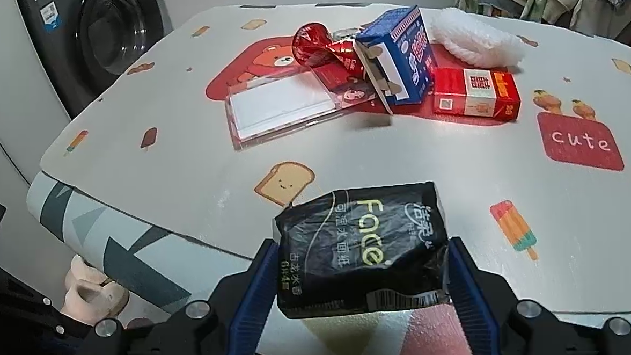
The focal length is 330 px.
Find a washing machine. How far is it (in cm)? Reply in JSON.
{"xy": [94, 29], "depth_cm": 80.7}
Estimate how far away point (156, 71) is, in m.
0.456
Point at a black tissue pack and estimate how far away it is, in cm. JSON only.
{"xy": [360, 250], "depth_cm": 11.4}
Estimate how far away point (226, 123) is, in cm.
33.7
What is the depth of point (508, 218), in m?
0.229
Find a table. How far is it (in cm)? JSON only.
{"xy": [603, 226], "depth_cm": 21.1}
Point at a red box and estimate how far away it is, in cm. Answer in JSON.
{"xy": [476, 94], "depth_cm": 30.3}
